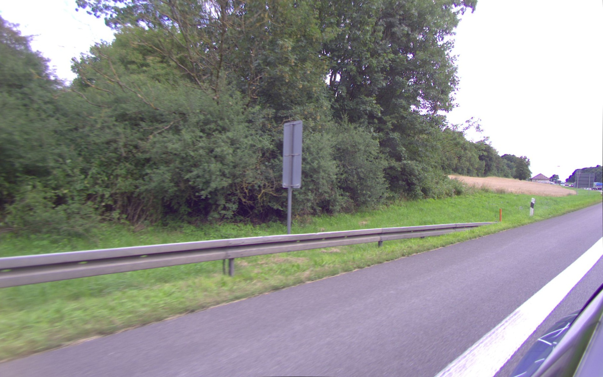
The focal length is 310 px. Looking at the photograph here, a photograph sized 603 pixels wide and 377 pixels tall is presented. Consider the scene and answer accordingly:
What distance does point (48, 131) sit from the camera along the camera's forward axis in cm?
770

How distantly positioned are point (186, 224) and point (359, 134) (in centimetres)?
767

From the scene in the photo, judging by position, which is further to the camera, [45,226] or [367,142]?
[367,142]

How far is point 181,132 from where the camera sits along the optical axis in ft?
27.2

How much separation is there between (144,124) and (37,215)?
3097 millimetres

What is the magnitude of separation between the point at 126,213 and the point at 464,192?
21.6 m

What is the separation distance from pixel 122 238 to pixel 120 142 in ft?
8.63

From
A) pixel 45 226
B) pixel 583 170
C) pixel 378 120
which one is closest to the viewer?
pixel 45 226

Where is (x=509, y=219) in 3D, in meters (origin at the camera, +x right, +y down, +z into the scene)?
(9.00, 1.40, 13.24)

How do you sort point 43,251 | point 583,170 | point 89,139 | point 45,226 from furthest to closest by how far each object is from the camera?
point 583,170
point 89,139
point 45,226
point 43,251

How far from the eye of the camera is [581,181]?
224ft

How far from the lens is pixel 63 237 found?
678 centimetres

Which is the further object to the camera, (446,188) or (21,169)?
(446,188)

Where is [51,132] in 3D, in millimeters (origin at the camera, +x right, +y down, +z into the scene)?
(-6942, -1439, 8807)

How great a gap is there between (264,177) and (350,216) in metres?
4.41

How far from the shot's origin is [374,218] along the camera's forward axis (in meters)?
12.2

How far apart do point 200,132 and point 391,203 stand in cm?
1122

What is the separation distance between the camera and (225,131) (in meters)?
8.70

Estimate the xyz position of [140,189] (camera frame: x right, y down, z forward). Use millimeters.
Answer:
(-3911, 103, 7763)

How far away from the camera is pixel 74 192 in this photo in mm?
7499

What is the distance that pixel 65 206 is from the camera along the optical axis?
284 inches

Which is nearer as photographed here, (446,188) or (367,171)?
(367,171)

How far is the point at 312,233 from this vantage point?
367 inches
